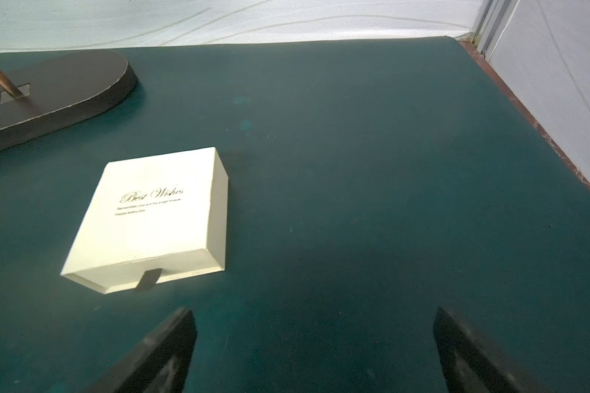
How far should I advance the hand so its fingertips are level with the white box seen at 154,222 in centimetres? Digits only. 7.0
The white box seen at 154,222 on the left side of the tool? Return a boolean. True
